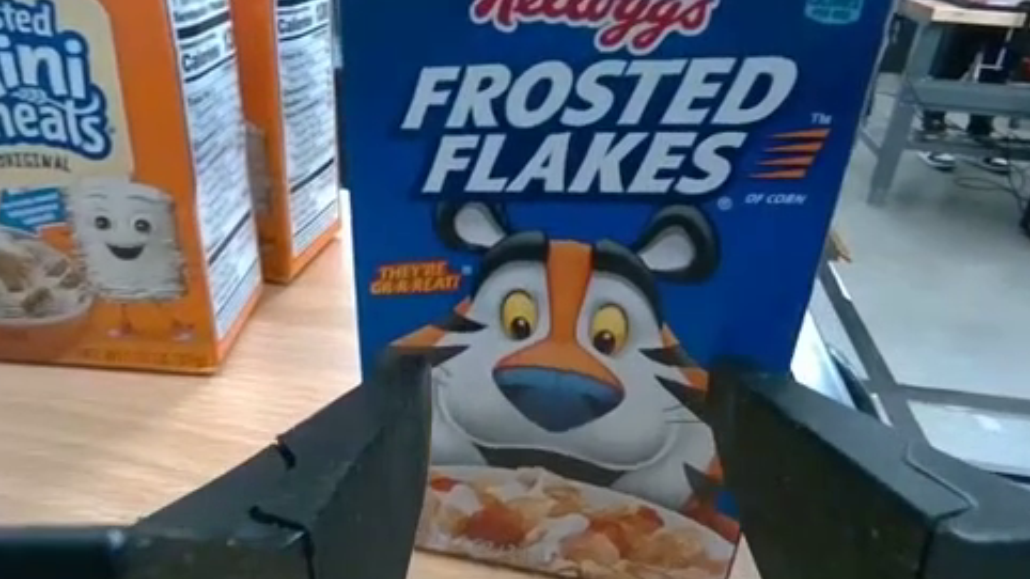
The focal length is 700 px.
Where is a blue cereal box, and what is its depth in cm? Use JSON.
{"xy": [612, 56], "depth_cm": 8.9}
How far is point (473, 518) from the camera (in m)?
0.136
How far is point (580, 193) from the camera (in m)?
0.099
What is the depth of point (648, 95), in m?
0.091
